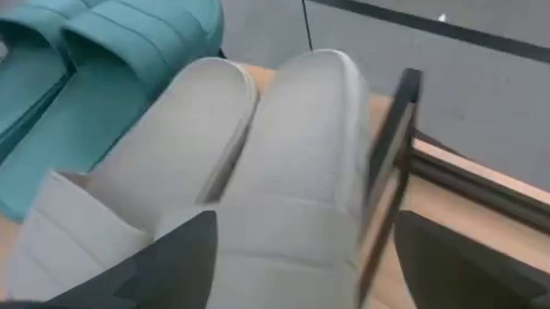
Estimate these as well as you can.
Between the spot at (x=505, y=194) and the spot at (x=336, y=150), the nearer to the camera turns out to be the spot at (x=336, y=150).
The distance between the camera and the spot at (x=291, y=188) comes out to 18.5 centimeters.
Of the two, the spot at (x=307, y=308) and the spot at (x=373, y=76), the farther is the spot at (x=373, y=76).
